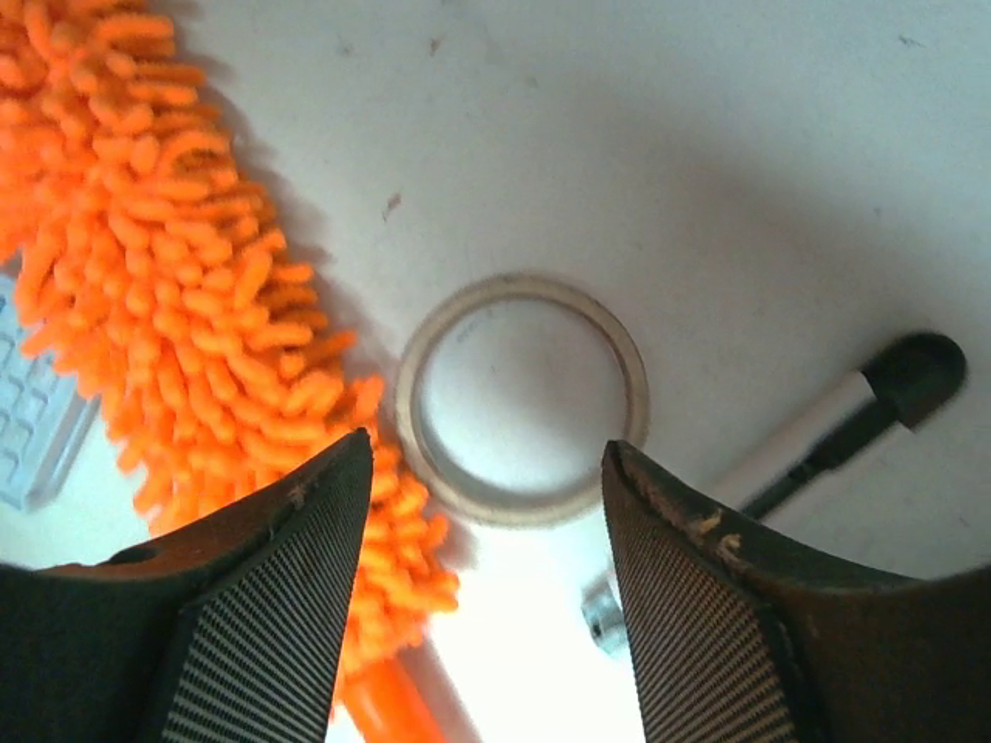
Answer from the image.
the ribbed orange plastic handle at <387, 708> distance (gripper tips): 4.7 in
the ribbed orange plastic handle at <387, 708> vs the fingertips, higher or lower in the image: lower
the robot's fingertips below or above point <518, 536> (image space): above
